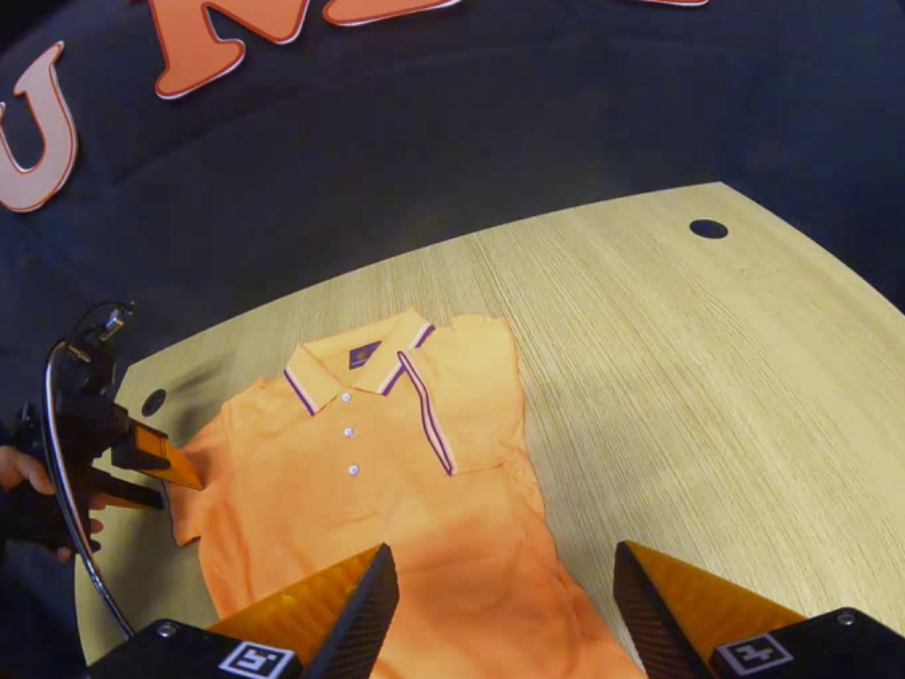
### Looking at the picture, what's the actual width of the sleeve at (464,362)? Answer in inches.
3.5 in

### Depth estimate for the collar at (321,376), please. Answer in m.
0.429 m

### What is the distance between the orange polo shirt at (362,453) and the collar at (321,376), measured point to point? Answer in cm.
12.8 cm

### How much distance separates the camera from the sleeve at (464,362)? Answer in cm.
40.3 cm

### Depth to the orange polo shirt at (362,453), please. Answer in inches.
13.9 in

